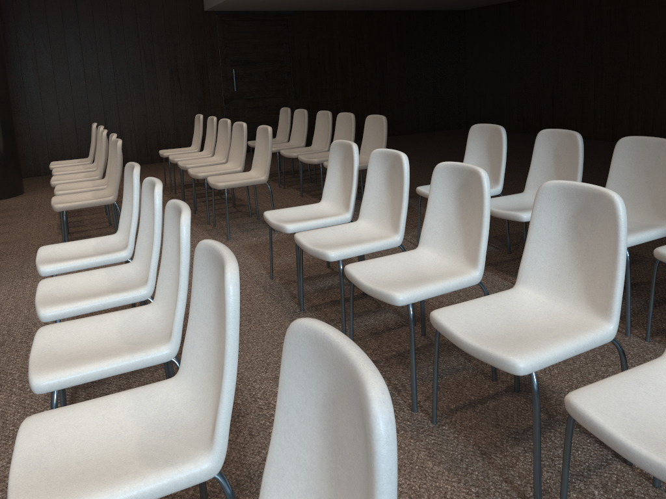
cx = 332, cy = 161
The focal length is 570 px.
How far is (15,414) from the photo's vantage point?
7.73ft

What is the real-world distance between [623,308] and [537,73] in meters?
7.91

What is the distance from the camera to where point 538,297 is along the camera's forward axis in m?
2.09

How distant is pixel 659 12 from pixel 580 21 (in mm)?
1367

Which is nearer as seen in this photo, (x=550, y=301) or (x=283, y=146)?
(x=550, y=301)

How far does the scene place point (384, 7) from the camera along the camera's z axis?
34.4 ft

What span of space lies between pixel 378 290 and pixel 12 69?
8.05 metres

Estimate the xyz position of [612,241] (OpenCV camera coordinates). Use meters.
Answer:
(0.91, 0.26, 1.86)

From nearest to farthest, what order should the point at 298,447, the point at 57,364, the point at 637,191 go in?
1. the point at 298,447
2. the point at 57,364
3. the point at 637,191

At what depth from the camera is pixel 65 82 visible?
28.6ft

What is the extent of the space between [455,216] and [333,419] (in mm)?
1721

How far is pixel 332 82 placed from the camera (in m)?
10.7

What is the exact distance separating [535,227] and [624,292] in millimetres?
1511

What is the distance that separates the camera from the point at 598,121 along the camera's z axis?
30.3ft

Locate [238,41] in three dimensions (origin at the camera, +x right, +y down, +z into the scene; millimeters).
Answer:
(-1635, -2069, 9848)

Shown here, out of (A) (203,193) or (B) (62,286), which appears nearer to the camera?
(B) (62,286)

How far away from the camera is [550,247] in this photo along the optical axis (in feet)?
6.92

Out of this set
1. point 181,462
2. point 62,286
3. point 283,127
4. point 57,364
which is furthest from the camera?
point 283,127

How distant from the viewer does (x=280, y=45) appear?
10218 mm

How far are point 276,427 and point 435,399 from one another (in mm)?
1198

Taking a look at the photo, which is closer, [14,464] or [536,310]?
[14,464]

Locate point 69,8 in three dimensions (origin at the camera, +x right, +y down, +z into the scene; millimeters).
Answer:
(-3991, -2314, 8625)

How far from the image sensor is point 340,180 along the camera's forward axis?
3.69 metres
